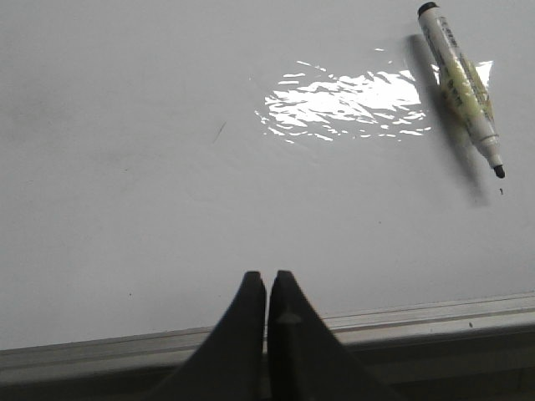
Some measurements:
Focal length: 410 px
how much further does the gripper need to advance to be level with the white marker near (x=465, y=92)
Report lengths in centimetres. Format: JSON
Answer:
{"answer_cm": 16.6}
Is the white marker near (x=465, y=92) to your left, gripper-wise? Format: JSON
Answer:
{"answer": false}
